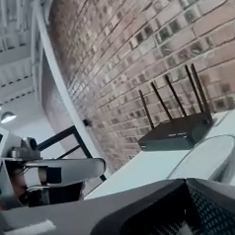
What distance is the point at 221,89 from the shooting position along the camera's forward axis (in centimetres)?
44.0

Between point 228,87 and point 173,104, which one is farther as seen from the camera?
point 173,104

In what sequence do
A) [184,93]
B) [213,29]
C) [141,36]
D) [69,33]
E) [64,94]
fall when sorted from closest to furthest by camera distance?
[213,29] → [184,93] → [141,36] → [69,33] → [64,94]

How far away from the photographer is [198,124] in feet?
1.28

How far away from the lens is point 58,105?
2956mm

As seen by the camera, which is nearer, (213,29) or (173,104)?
(213,29)

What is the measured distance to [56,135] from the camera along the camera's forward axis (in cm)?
171.7

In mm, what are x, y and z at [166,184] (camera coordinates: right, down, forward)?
(31, 49, 99)

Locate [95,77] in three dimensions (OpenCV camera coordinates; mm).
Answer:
(-188, -316, 1248)

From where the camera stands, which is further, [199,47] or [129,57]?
[129,57]

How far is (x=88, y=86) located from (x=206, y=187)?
1436 mm

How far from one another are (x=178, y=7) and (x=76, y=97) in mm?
1599

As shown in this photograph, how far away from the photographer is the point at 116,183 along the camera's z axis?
45.2 cm

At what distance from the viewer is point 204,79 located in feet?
1.60

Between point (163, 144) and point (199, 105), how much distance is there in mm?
203

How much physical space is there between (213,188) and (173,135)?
0.36m

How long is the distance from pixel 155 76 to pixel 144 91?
132 millimetres

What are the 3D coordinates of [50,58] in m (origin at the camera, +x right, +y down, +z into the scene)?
(-0.740, -0.591, 1.612)

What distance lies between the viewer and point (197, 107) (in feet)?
1.88

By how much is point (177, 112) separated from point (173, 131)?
0.860 feet

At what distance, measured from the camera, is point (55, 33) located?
173.6 centimetres

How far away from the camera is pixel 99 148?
75.26 inches

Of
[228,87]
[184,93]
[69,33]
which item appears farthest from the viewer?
[69,33]
